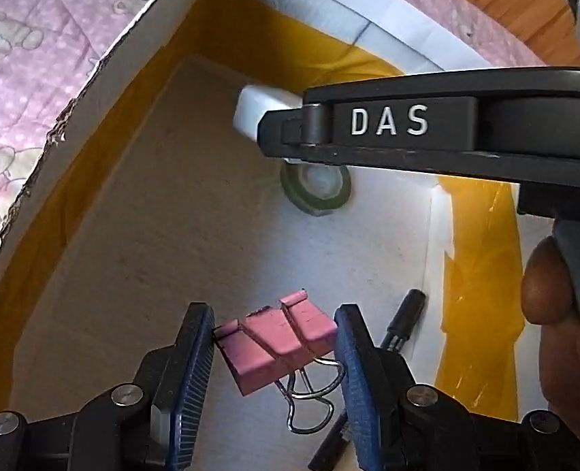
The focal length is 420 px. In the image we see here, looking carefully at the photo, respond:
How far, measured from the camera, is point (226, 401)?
0.210 m

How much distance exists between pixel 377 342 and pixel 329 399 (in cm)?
5.1

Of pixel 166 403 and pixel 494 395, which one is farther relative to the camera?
pixel 494 395

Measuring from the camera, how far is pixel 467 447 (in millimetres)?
65

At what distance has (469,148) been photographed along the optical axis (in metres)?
0.064

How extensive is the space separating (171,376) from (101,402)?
0.017 m

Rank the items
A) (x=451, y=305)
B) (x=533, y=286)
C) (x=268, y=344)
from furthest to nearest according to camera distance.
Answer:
(x=451, y=305), (x=268, y=344), (x=533, y=286)

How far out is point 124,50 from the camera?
0.391 ft

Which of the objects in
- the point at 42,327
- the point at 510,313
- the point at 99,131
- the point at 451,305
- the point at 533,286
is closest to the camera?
the point at 533,286

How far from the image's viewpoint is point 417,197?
31.4 cm

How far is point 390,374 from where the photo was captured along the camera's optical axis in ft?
0.295

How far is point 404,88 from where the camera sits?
72 mm

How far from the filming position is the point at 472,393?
209mm

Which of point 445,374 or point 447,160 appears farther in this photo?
point 445,374

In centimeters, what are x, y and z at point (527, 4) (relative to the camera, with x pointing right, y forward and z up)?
(35.0, 46.8, 32.5)

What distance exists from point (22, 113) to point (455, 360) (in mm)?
301

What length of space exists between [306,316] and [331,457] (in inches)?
5.28

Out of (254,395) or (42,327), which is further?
(254,395)

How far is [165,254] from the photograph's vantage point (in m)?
0.222

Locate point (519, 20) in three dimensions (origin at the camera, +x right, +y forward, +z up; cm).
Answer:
(34.7, 49.7, 31.1)

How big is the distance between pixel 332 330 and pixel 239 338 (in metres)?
0.027

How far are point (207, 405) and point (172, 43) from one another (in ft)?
0.625

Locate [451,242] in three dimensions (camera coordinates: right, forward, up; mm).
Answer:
(115, 283, -6)
